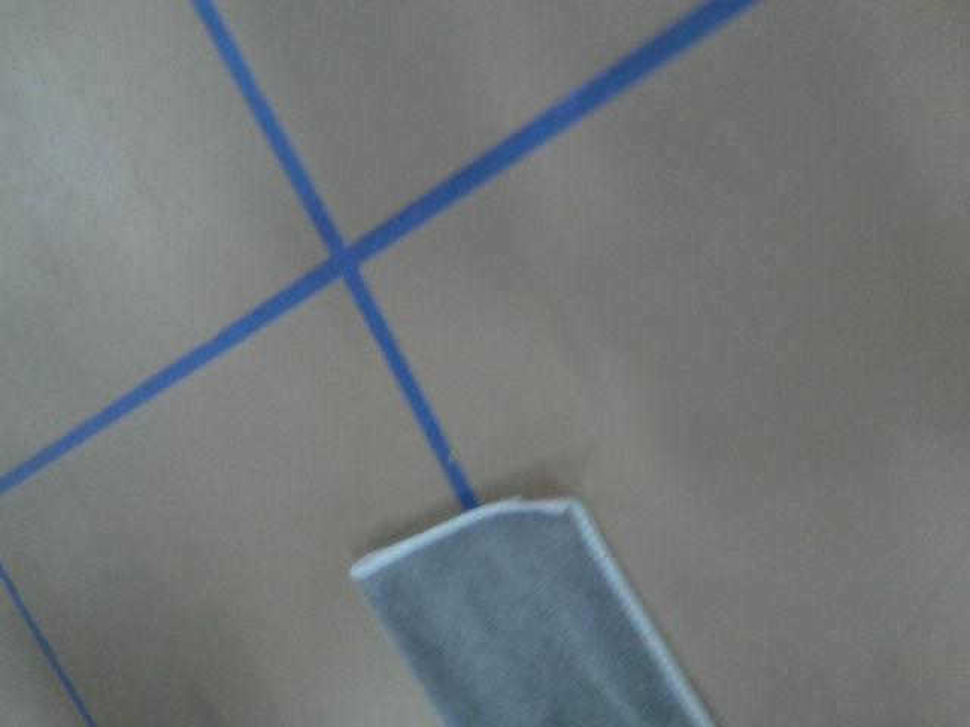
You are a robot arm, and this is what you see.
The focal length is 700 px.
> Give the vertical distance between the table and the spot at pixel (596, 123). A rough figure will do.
~0 cm
